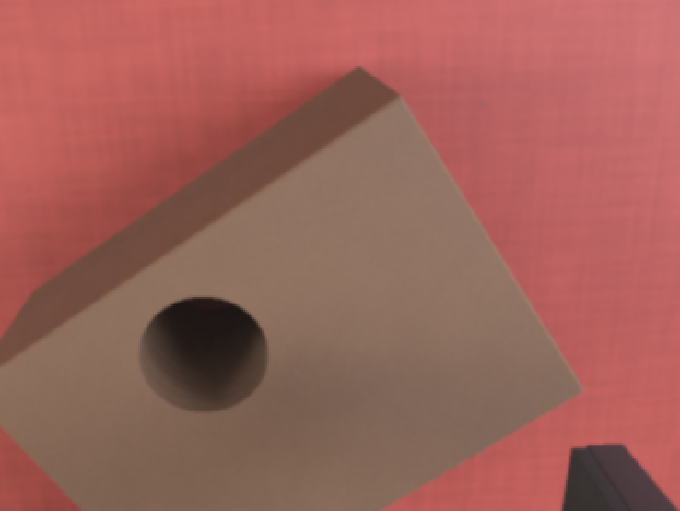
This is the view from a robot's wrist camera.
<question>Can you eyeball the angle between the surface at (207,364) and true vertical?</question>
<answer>0 deg.</answer>
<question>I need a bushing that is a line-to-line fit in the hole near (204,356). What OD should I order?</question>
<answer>2.6cm.</answer>
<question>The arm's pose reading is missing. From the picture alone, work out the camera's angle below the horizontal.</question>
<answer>68 deg.</answer>
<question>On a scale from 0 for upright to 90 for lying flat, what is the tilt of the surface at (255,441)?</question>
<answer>90 deg.</answer>
